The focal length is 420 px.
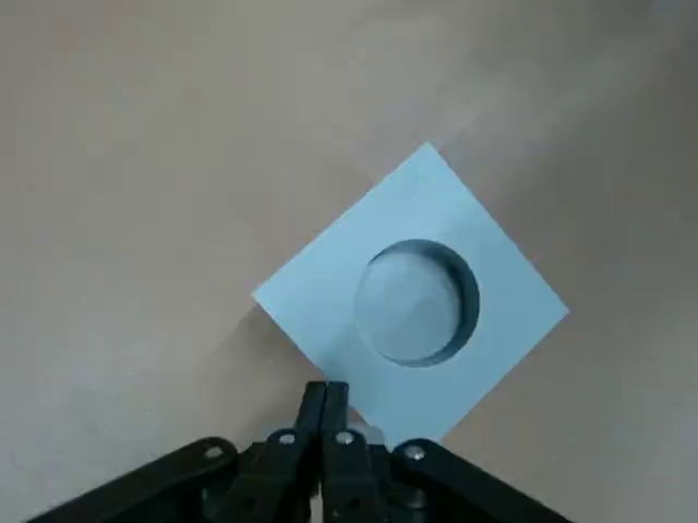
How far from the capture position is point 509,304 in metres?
0.167

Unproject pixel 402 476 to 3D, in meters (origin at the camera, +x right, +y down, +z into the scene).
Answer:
(0.012, 0.050, 0.100)

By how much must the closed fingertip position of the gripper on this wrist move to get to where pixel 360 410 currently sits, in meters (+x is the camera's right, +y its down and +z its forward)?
(0.012, 0.003, 0.004)

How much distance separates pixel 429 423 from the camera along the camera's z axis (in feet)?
0.531

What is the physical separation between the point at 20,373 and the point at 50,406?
0.024 metres

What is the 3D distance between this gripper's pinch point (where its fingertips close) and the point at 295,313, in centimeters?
3.6

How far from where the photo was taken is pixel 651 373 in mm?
265

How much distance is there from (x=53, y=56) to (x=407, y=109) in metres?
0.195

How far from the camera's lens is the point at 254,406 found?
236 mm

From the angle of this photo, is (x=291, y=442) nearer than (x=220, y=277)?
Yes

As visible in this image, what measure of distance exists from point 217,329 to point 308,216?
81 mm

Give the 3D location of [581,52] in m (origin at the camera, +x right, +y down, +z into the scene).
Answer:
(0.144, -0.135, 0.262)

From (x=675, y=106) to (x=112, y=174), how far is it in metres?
0.344

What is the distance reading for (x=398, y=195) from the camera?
0.163m

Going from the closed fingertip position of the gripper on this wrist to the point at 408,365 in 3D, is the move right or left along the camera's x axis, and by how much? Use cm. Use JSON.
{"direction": "right", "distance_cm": 3.1}

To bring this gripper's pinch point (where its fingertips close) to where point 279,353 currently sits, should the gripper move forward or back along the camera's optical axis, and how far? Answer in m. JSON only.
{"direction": "forward", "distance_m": 0.082}

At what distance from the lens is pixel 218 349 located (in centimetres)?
23.4

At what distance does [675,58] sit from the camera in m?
0.269

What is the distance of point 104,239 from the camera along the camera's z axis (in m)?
0.227

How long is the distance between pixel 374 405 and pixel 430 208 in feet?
0.258

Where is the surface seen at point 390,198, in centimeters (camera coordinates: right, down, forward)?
(1.5, -2.6, 16.3)

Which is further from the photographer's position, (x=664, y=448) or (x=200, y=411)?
(x=664, y=448)

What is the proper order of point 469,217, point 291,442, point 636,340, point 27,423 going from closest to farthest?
point 291,442 → point 469,217 → point 27,423 → point 636,340

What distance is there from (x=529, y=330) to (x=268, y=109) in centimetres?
17.9

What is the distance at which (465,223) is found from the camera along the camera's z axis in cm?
16.7

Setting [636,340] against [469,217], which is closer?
[469,217]

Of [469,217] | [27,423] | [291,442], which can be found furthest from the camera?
[27,423]
